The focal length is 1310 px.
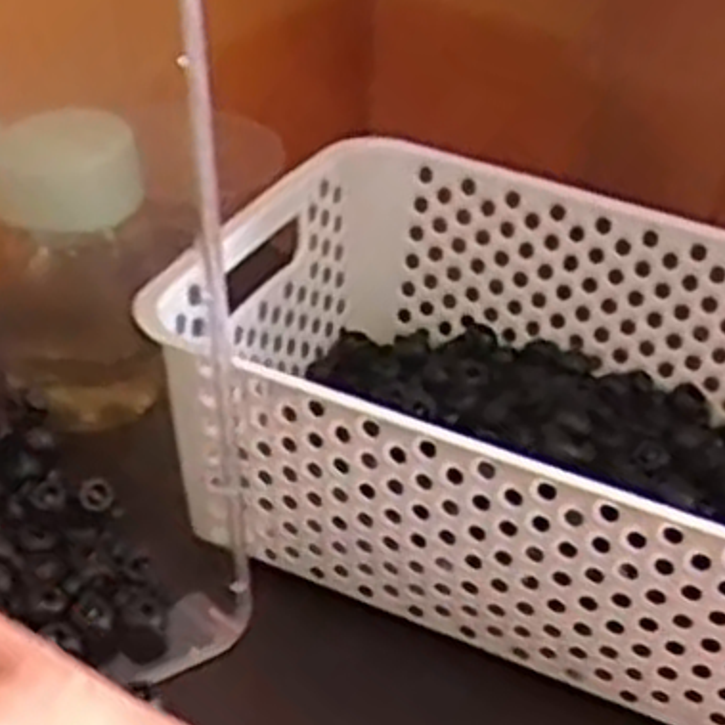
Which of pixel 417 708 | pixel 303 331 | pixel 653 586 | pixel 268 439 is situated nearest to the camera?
pixel 653 586

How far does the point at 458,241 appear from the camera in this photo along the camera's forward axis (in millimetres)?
657

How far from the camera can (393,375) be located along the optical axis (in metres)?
0.641

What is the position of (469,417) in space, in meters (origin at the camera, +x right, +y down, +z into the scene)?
(0.049, 0.026, 0.603)

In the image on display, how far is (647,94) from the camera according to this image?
72.2cm

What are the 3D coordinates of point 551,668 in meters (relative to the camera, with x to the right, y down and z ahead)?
(0.074, 0.119, 0.500)

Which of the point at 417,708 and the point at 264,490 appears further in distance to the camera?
the point at 417,708

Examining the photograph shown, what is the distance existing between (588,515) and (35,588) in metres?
0.223

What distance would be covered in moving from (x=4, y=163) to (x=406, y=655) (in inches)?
10.89

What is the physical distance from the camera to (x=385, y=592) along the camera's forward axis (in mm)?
524

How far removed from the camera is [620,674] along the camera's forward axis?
19.00 inches

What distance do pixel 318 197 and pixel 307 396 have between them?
0.175m

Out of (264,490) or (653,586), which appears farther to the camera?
(264,490)

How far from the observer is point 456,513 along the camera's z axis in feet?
1.558

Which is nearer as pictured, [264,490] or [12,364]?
[264,490]

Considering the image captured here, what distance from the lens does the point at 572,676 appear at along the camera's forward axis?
1.630ft

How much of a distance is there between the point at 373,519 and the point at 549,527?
7.4cm

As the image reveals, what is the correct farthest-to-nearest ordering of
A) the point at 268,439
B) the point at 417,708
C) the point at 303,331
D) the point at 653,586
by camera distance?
the point at 303,331 > the point at 417,708 > the point at 268,439 > the point at 653,586

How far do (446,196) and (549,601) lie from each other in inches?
9.59

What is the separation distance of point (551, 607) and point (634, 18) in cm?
35.9

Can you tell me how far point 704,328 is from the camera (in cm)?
61.3

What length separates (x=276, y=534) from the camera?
53.7cm

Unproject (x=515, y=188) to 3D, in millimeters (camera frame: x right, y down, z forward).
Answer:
(73, -82, 632)
